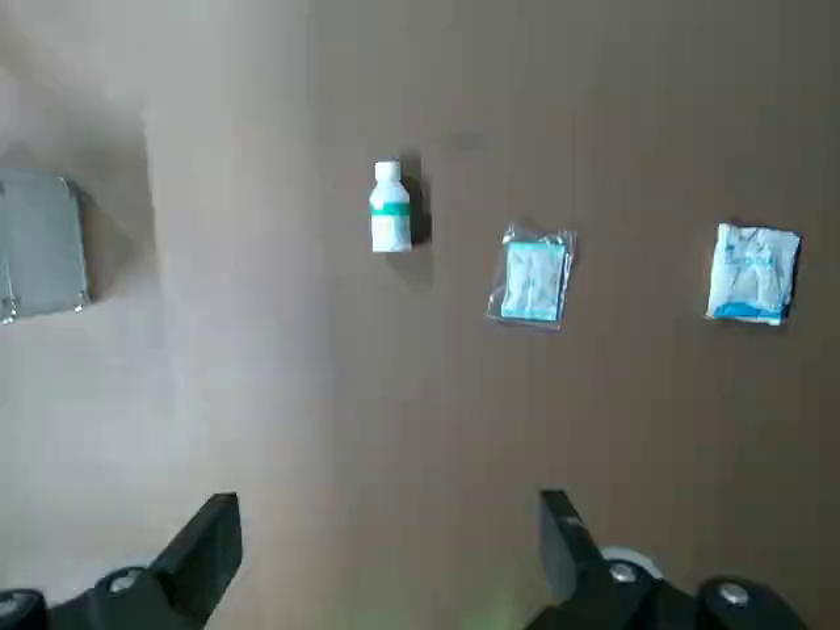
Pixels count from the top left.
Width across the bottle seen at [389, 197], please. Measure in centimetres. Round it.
It's about 4 cm across.
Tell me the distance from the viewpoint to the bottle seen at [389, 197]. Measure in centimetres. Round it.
Looks like 56 cm.
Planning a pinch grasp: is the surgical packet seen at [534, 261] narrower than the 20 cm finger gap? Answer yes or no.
Yes.
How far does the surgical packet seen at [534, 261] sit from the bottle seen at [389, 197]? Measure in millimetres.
Estimated: 187 mm.
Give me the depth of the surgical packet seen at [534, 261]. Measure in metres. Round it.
It's about 0.60 m away.
